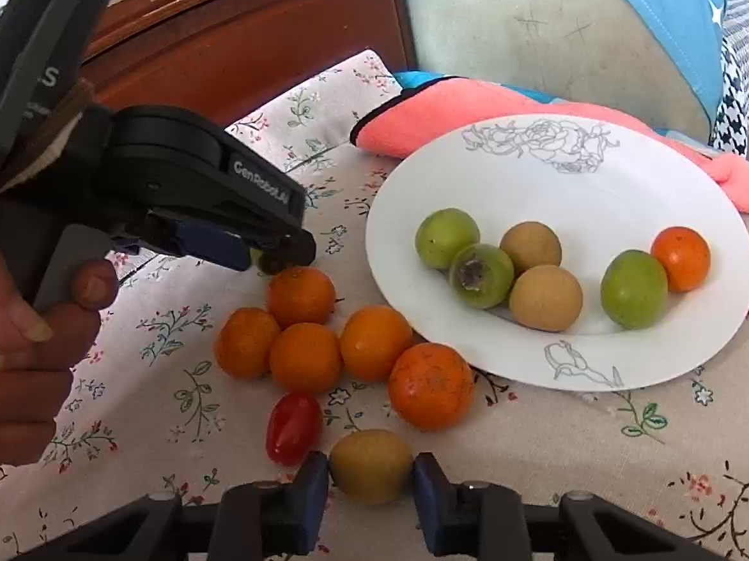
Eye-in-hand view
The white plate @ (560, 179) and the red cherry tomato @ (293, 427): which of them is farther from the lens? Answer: the white plate
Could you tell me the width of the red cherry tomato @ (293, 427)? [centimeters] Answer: roughly 2.1 centimeters
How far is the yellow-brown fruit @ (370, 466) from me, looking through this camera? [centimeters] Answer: roughly 13.6 centimeters
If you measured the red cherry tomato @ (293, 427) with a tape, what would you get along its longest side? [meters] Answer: roughly 0.030 meters
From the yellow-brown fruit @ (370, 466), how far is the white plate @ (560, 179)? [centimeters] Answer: roughly 20.8 centimeters
